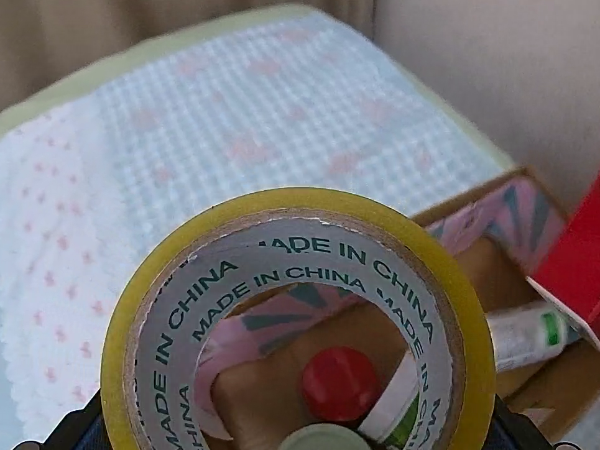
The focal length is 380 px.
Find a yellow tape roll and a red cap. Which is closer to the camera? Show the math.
Yellow tape roll: pixel (255, 243), depth: about 9.8 cm
Red cap: pixel (342, 386), depth: about 23.7 cm
Comparison: 9.8 < 23.7
Answer: yellow tape roll
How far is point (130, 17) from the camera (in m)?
0.55
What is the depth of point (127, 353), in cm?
8.4
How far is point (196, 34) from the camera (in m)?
0.53
